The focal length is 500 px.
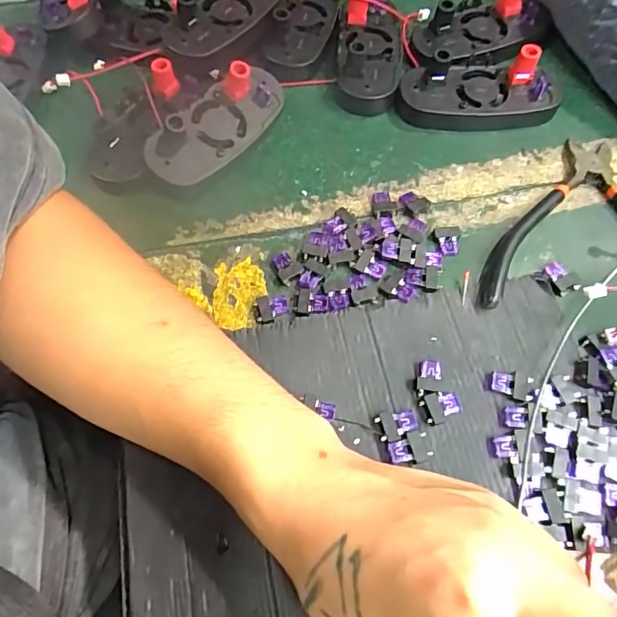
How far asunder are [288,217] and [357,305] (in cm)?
8.0

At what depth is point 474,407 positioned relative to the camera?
0.908 feet

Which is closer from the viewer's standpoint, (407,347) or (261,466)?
(261,466)

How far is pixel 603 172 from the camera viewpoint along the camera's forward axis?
0.34 m

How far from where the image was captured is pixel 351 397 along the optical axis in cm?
27.8

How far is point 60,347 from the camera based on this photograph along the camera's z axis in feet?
0.74

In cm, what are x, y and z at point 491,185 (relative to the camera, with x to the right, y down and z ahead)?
(12.5, -8.4, 34.4)

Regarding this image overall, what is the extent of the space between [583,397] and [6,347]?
0.987ft

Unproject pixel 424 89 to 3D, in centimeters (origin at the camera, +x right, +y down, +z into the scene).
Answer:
(8.4, -15.9, 36.3)

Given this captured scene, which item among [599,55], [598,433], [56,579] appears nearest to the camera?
[598,433]

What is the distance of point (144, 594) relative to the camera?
24.0 centimetres

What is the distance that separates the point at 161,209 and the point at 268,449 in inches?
7.65

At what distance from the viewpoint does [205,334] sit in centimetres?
24.5

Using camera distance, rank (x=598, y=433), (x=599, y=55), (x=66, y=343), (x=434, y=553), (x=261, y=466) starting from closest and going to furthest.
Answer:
(x=434, y=553) < (x=261, y=466) < (x=66, y=343) < (x=598, y=433) < (x=599, y=55)

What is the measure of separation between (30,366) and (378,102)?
0.28 meters

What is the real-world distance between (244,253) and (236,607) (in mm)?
195

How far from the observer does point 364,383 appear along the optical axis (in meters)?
0.28

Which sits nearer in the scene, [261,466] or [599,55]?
[261,466]

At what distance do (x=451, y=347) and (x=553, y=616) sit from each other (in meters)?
0.15

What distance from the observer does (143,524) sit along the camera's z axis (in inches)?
9.96

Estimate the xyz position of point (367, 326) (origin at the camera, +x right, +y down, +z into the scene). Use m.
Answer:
(0.035, 0.011, 0.298)

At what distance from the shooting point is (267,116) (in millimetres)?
352

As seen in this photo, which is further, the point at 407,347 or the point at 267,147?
the point at 267,147
